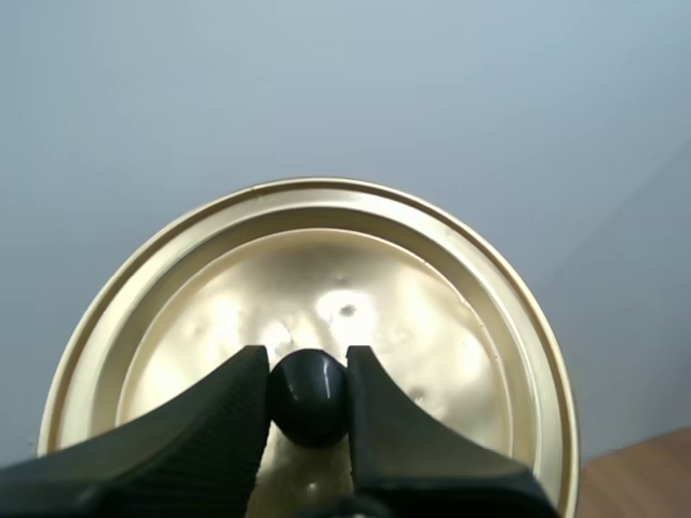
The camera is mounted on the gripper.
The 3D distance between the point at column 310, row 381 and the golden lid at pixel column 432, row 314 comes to 58 mm.
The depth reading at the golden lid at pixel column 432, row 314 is 157 mm.
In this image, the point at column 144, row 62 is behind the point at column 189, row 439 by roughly 261 mm.
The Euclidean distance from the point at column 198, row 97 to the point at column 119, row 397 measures 279 mm.
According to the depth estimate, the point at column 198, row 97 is 350 mm from the camera.
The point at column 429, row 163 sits 416 mm from the camera.
